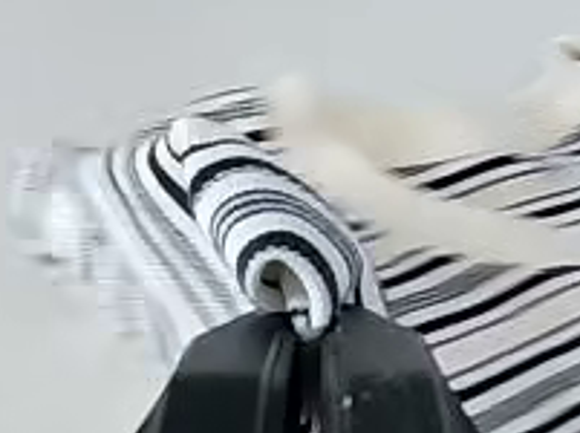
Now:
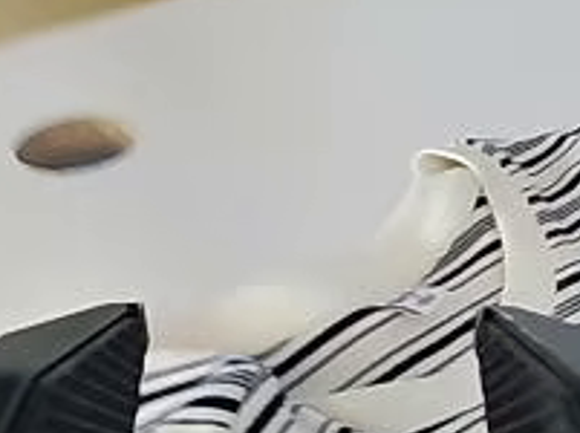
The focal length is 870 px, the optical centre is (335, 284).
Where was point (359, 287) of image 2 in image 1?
[502, 136]
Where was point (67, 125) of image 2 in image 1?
out of view
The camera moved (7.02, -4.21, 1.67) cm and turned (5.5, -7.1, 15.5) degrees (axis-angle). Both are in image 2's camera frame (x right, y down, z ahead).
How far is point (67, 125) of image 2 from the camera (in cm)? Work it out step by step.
Match in image 1: out of view, so can't triangulate
Estimated depth: about 37.6 cm
